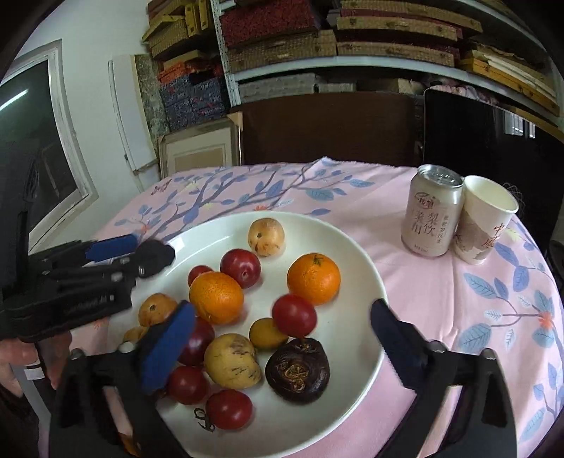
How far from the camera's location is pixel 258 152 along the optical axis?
1035 millimetres

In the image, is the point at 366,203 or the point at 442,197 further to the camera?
the point at 366,203

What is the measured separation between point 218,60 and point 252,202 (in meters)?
1.59

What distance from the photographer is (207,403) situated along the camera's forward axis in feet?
0.34

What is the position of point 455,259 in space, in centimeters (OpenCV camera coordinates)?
(19.6, 2.2, 19.0)

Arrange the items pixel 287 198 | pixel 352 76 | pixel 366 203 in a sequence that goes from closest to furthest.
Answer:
pixel 366 203 < pixel 287 198 < pixel 352 76

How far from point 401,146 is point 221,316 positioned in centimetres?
95.3

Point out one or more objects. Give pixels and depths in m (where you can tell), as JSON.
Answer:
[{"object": "paper cup", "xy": [485, 220]}, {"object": "plate", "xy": [345, 247], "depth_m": 0.198}, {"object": "red tomato", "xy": [294, 315], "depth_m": 0.130}, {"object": "pink drink can", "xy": [433, 210], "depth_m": 0.173}, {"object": "orange", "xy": [314, 278], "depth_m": 0.166}]

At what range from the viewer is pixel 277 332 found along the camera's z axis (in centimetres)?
14.3

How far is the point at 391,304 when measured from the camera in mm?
174

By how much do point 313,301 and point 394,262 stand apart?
10.7cm

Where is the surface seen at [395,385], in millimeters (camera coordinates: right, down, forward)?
(82, 107, 117)

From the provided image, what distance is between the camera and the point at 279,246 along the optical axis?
227 millimetres

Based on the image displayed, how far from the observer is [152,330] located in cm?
7.5

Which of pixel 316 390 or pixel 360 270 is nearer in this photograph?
pixel 316 390

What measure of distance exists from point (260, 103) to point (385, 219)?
0.93m

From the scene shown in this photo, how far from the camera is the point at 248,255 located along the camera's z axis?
0.646ft

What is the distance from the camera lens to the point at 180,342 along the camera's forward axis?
87 millimetres
